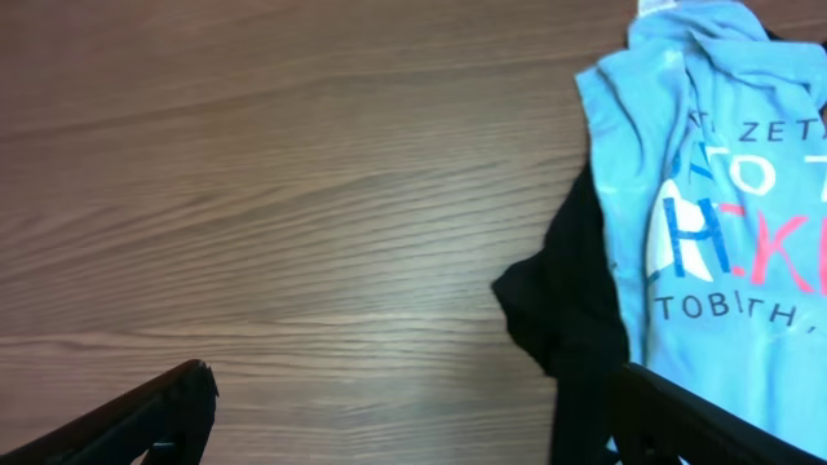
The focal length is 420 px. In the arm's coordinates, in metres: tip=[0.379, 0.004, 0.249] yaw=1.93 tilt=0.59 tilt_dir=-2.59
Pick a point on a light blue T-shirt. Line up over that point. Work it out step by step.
Light blue T-shirt: at (704, 101)
Going straight down, the gripper lands at: (451, 320)
Offset right in the picture ≈ 0.189 m
Offset up in the picture ≈ 0.162 m
Picture right, in the arm's axes = (cos(yaw), sin(yaw)) = (cos(1.93), sin(1.93)) = (-0.352, 0.936)
Picture up, in the arm's axes = (-sin(yaw), cos(yaw)) = (-0.936, -0.352)
Move = offset right × picture right + offset up × picture up = 0.189 × (-0.352, 0.936) + 0.162 × (-0.936, -0.352) = (-0.218, 0.120) m
Goal = tip + move = (0.379, 0.004) + (-0.218, 0.120) = (0.161, 0.124) m
Distance to move = √((-0.218)² + 0.120²) = 0.249 m
Lined up to begin with (within 0.02 m)? 0.249 ≥ 0.02, so no
